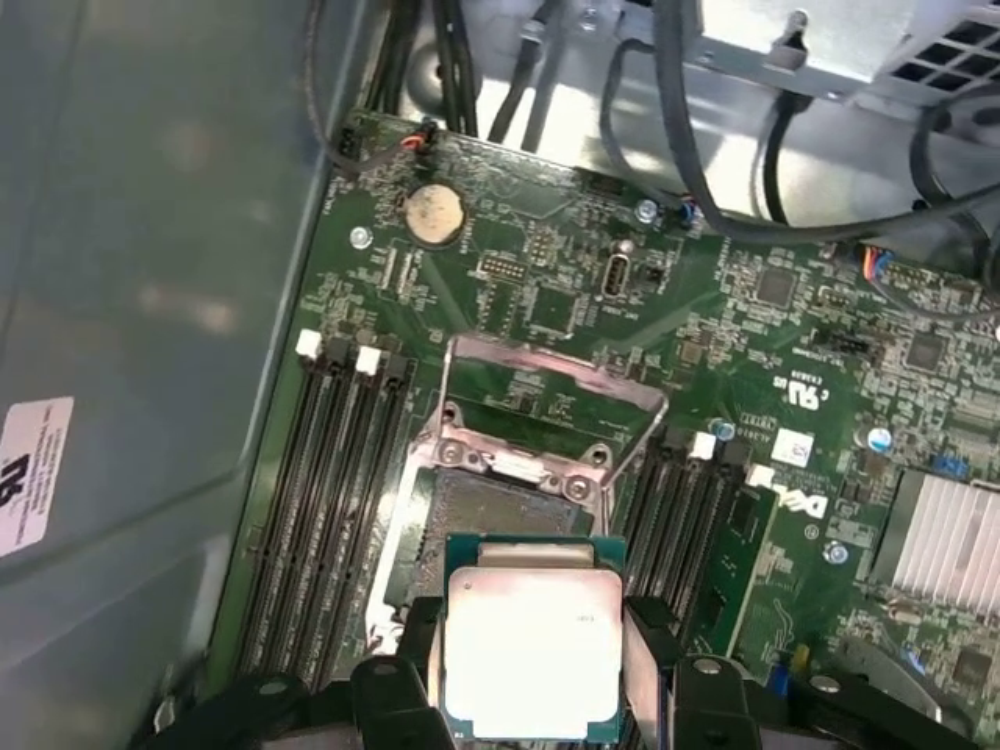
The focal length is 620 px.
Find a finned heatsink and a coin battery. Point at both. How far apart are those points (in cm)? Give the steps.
Finned heatsink: pixel (947, 541), depth ≈ 21.4 cm
Coin battery: pixel (435, 213), depth ≈ 21.5 cm
Gap in the image plane ≈ 21.3 cm
Depth gap = 21.5 − 21.4 = 0.1 cm
Total distance = √(gap in the image plane² + depth gap²) = √(21.3² + 0.1²) = 21.3 cm
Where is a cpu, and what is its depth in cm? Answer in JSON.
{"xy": [533, 649], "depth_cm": 15.1}
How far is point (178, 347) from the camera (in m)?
0.16
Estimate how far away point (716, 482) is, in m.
0.22
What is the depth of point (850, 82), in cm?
13.9
